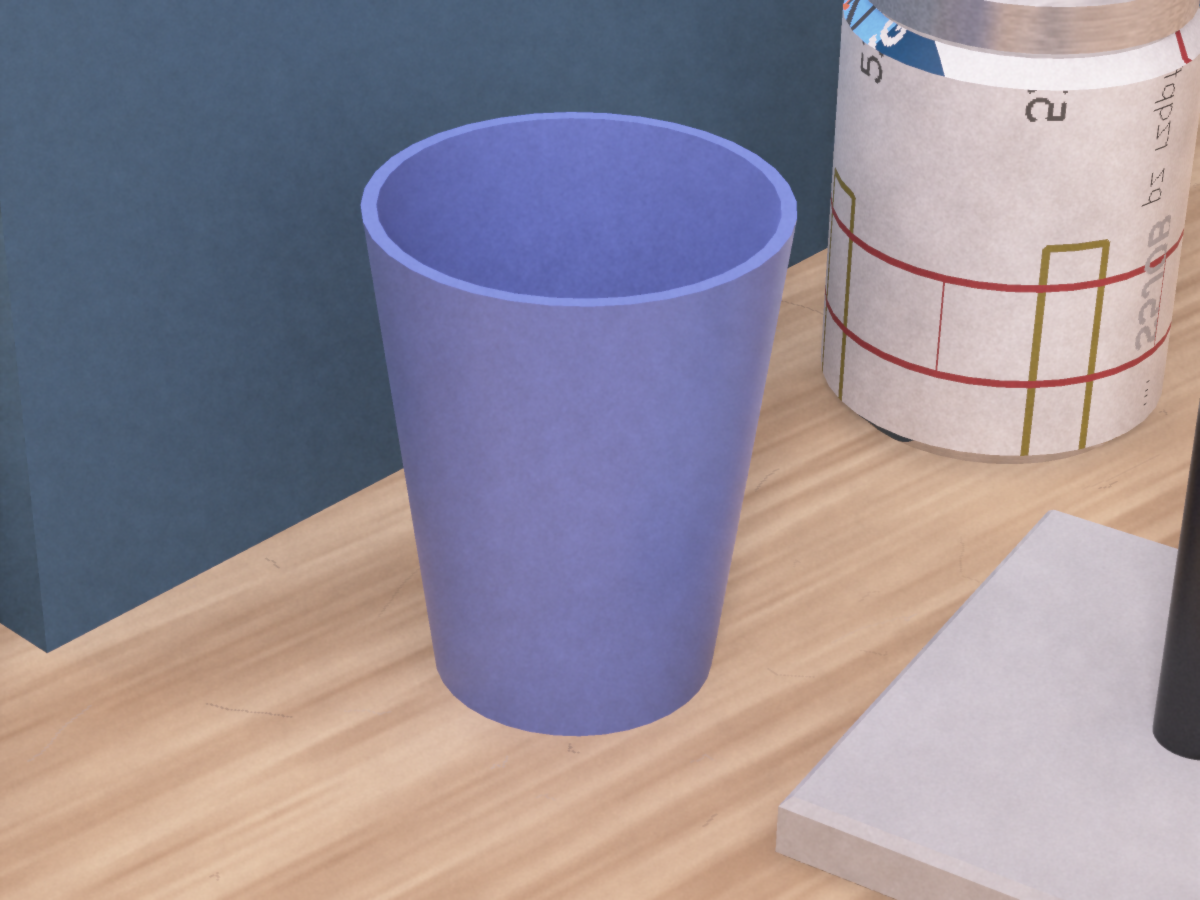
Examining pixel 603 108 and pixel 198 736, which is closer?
pixel 198 736

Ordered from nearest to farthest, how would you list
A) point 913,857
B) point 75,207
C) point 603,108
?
point 913,857
point 75,207
point 603,108

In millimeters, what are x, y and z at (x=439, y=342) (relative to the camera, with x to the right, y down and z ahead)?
(-30, -20, 533)

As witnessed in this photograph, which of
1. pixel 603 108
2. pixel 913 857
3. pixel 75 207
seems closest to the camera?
pixel 913 857

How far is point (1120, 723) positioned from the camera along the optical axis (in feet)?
1.850

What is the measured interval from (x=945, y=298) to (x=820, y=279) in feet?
0.350

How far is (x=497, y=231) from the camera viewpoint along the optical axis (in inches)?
23.29

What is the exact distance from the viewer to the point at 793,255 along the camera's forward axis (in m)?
0.760

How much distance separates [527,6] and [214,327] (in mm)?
106

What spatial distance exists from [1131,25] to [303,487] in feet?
0.690

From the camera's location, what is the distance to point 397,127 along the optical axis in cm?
62.6

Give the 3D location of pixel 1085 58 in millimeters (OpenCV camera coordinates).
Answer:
(106, -85, 623)

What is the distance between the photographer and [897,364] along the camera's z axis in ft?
2.189

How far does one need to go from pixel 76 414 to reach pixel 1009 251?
0.690 ft

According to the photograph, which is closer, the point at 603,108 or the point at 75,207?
the point at 75,207

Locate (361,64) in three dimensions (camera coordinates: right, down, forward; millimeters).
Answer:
(-51, -82, 610)

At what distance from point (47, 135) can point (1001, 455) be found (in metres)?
0.240

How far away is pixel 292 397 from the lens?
633 millimetres

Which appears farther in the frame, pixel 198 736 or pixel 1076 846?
pixel 198 736

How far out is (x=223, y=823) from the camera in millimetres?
557

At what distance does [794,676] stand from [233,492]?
131 mm

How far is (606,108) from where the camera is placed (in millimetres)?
678

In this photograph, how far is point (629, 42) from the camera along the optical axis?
675mm
